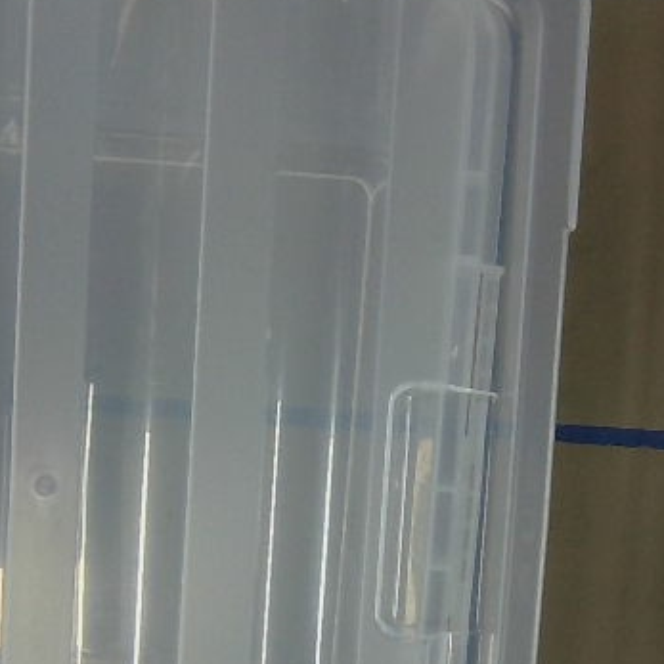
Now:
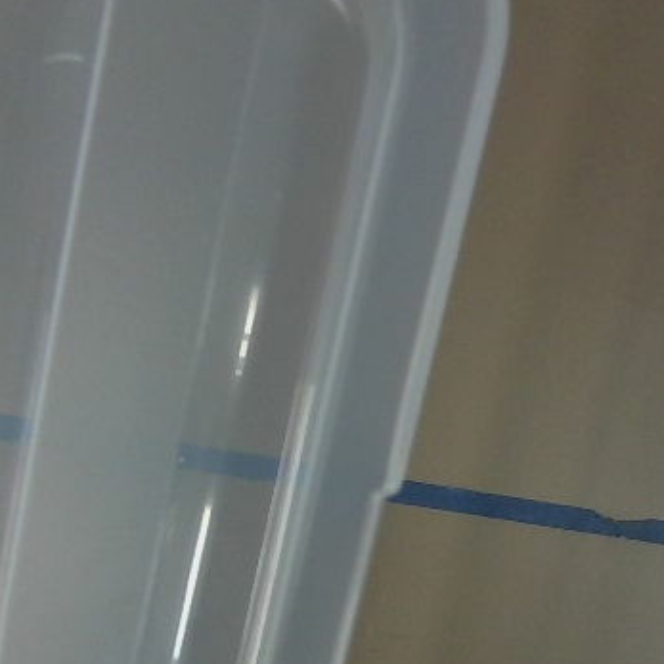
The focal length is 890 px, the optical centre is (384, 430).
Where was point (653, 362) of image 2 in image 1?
out of view
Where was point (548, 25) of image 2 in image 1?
out of view
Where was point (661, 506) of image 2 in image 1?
out of view
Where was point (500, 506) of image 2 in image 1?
out of view
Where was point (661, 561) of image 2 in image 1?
out of view
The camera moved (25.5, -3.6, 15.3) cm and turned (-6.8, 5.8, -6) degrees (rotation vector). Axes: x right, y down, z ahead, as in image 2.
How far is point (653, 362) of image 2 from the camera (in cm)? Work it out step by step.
In image 1: out of view, so can't triangulate
Depth by eye: about 35.9 cm
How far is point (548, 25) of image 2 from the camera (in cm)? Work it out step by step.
In image 1: out of view, so can't triangulate
Depth by eye: about 33.1 cm
